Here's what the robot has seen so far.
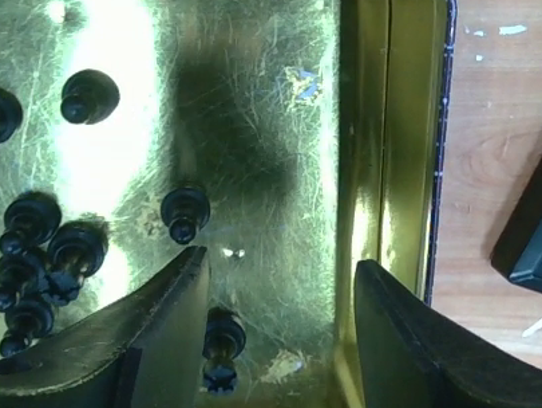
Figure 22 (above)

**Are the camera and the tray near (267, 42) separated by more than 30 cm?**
No

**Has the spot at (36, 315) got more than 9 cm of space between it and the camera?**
Yes

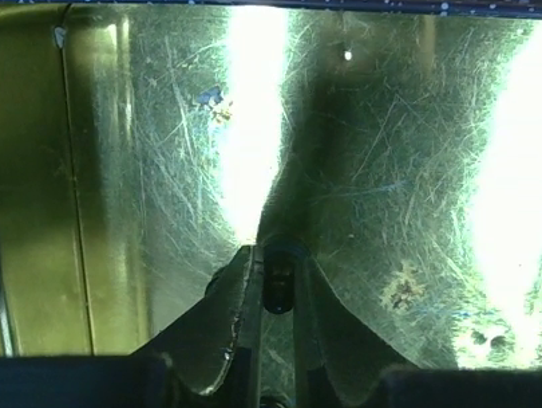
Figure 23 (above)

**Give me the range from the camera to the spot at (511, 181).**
About 14.5 cm

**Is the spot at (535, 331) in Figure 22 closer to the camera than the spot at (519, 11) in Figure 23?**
No

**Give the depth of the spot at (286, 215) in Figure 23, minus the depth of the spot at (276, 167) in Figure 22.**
-2.8 cm

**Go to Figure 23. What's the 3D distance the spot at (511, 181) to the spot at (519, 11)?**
About 6.8 cm

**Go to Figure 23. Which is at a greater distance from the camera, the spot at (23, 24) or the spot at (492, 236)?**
The spot at (492, 236)

